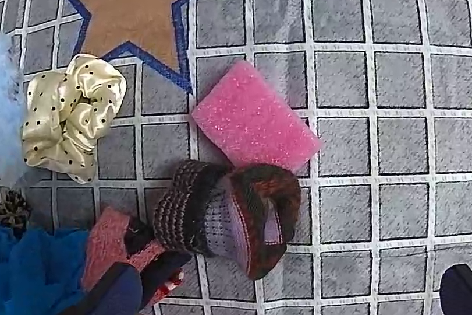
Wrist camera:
Which way, left or right in the camera view, would the pink sponge @ (256, 122) need to slide to close the horizontal gap with the cream dotted scrunchie @ (72, 116)?
=> left
Scanning the picture left to right like English text, which would you reach first, the cream dotted scrunchie @ (72, 116) or the pink sponge @ (256, 122)?
=> the cream dotted scrunchie
